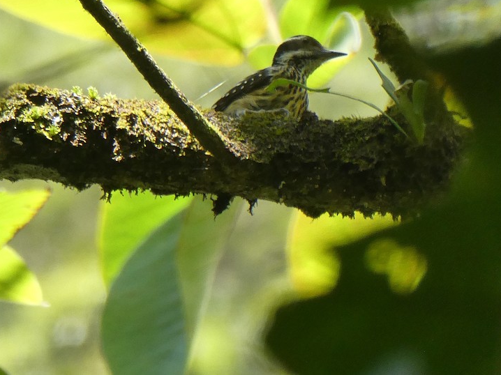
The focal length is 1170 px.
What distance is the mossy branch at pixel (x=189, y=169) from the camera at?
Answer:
Approximately 22.7 inches.
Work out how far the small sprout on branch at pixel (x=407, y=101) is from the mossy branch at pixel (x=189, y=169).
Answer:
Best guess: 4.7 inches.
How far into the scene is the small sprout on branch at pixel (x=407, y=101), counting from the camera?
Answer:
The small sprout on branch at pixel (x=407, y=101) sits about 21.0 inches away.
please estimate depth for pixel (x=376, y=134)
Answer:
Close to 23.5 inches.
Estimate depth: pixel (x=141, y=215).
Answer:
About 25.9 inches from the camera.
